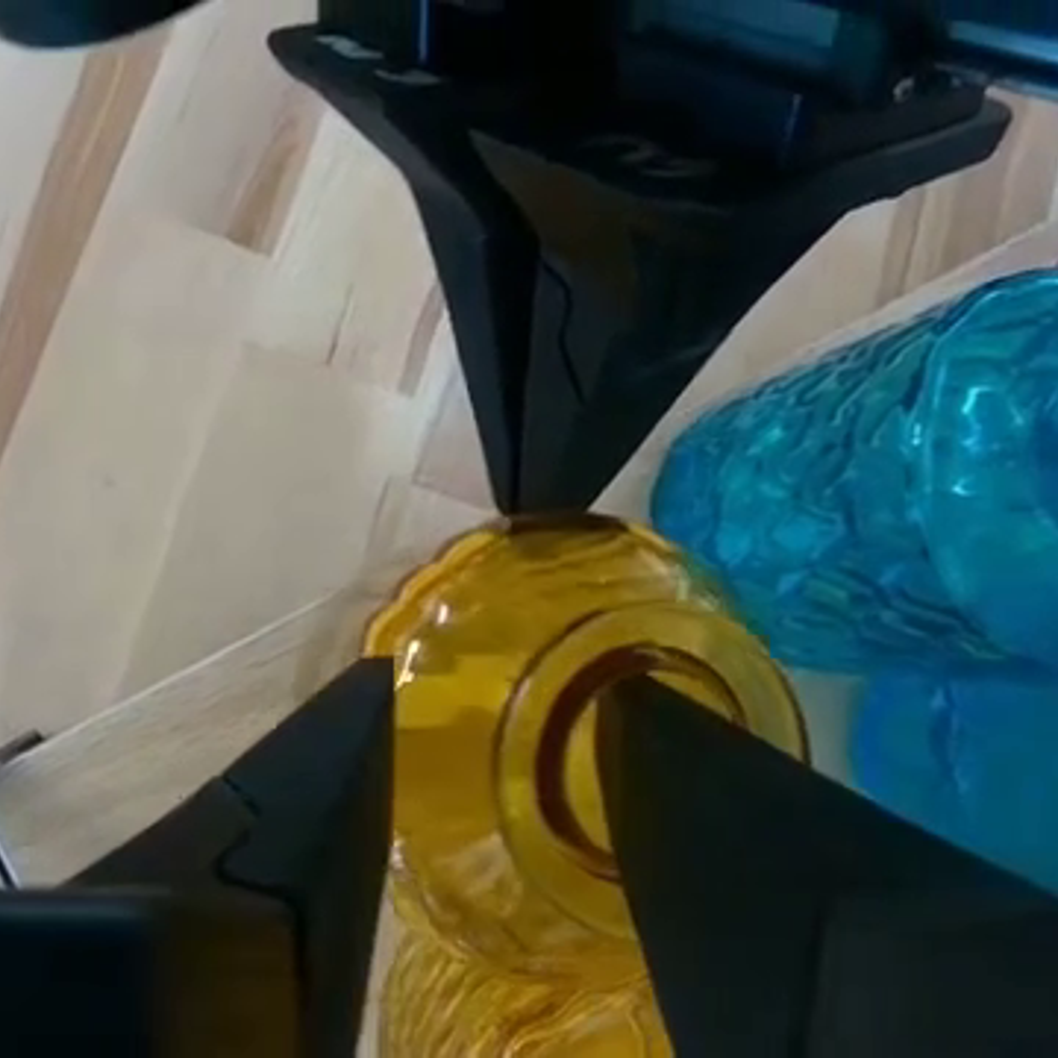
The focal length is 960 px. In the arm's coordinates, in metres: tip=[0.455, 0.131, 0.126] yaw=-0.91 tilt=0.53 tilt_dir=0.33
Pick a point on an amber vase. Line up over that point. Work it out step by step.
Amber vase: at (653, 633)
Going straight down, the gripper lands at: (511, 702)
Error right in the image: about 0.017 m
Error up in the image: about 0.009 m
Image right, in the arm's axes = (cos(yaw), sin(yaw)) = (cos(-0.91), sin(-0.91)) = (0.614, -0.790)
Image up, in the arm's axes = (-sin(yaw), cos(yaw)) = (0.790, 0.614)
Move = error right * image right + error up * image up = 0.017 * (0.614, -0.790) + 0.009 * (0.790, 0.614) = (0.018, -0.008) m
New position = tip + move = (0.455, 0.131) + (0.018, -0.008) = (0.473, 0.123) m
Distance to move = sqrt(0.018^2 + (-0.008)^2) = 0.01970 m
Lined up already (within 0.02 m)? 0.01970 < 0.02, so yes
